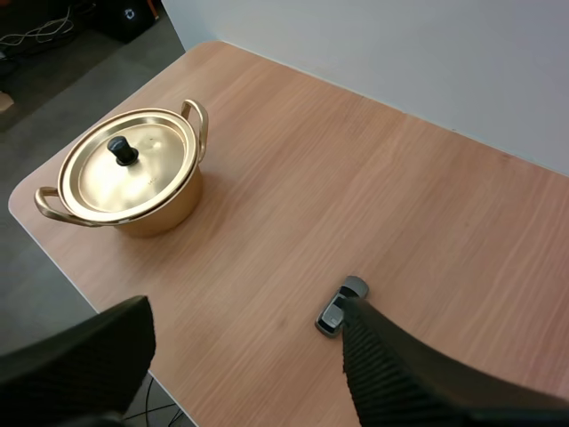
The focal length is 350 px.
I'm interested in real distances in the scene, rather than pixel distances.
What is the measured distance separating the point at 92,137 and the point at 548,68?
1.652ft

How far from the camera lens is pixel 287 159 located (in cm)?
46.5

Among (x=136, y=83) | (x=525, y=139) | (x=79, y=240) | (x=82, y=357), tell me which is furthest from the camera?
(x=136, y=83)

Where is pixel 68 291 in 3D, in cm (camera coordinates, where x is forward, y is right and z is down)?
(127.0, -81.4, 27.7)

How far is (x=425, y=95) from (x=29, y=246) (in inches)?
62.57

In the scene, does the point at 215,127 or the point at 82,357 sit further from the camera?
the point at 215,127

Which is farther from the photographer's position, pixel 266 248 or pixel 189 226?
pixel 189 226

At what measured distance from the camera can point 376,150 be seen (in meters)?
0.451

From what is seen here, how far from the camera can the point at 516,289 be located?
0.336 metres

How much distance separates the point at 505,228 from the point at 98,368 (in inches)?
15.92

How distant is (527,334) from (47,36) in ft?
9.283

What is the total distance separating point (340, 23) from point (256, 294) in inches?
13.88

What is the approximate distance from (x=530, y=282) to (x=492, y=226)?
0.067 metres

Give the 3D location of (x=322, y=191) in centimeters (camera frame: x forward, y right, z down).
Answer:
(43.1, 4.4, -3.2)

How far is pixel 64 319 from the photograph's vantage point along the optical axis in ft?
3.983

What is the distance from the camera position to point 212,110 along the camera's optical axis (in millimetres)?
537

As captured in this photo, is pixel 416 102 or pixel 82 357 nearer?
pixel 82 357

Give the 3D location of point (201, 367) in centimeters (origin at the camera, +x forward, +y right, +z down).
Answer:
(34.5, -8.6, 15.2)

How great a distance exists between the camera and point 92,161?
415mm

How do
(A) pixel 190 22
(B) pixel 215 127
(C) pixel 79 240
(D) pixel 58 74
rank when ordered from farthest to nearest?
(D) pixel 58 74 → (A) pixel 190 22 → (B) pixel 215 127 → (C) pixel 79 240

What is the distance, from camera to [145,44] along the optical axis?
198.6cm

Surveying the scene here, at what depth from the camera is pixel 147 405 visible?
1.054 metres

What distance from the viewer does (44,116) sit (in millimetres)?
1792
